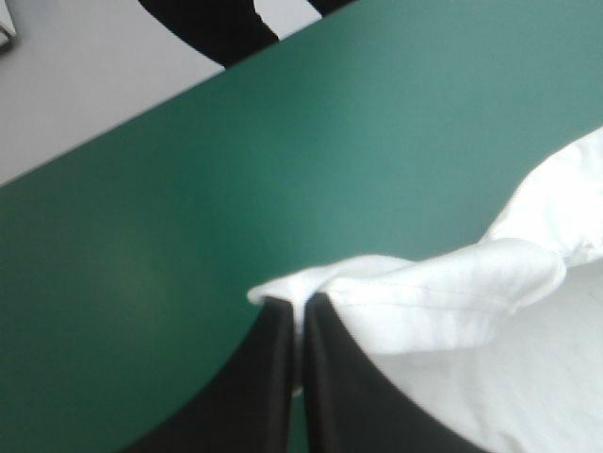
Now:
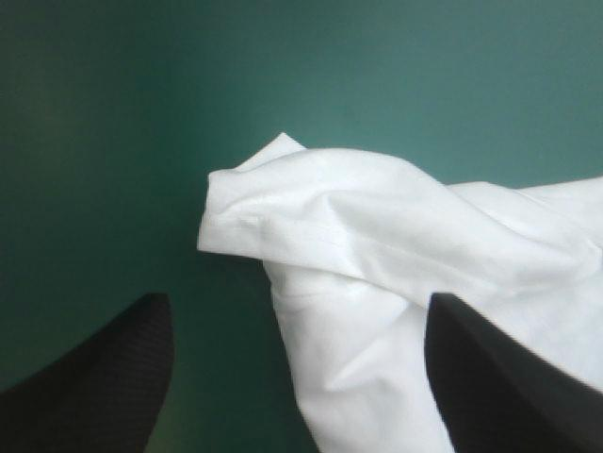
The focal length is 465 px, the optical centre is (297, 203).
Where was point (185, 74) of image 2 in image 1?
[199, 201]
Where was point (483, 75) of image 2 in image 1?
[365, 156]
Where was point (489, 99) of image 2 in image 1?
[372, 167]
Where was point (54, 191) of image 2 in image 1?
[137, 285]
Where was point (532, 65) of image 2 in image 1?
[392, 142]
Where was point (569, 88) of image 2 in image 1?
[417, 149]
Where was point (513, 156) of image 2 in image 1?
[393, 195]
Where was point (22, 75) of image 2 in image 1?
[113, 226]
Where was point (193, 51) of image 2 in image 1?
[202, 187]
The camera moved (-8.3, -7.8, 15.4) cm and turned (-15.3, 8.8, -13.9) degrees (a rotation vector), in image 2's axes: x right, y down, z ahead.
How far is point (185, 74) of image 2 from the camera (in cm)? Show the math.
Same point in image 1: (199, 201)
Lens distortion: small
With the camera's turn undone = (199, 201) rotated by (15.3, -8.8, 13.9) degrees = (135, 36)
Parallax in x = 135 - 185 = -50 px
Pixels from centre = 135 - 297 = -162 px
Depth = (focal length * move right - pixels from centre * move ahead) / parallax = (465 * (-8.3) - (-162) * 15.4) / (-50) = (-3859.5 - (-2494.8)) / (-50) = -1364.7 / (-50) = 27.3 cm
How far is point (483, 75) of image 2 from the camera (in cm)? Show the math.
Same point in image 1: (365, 156)
Lens distortion: small
With the camera's turn undone = (365, 156) rotated by (15.3, -8.8, 13.9) degrees = (321, 37)
Parallax in x = 321 - 483 = -162 px
Pixels from centre = 321 - 297 = 24 px
Depth = (focal length * move right - pixels from centre * move ahead) / parallax = (465 * (-8.3) - 24 * 15.4) / (-162) = (-3859.5 - 369.6) / (-162) = -4229.1 / (-162) = 26.1 cm
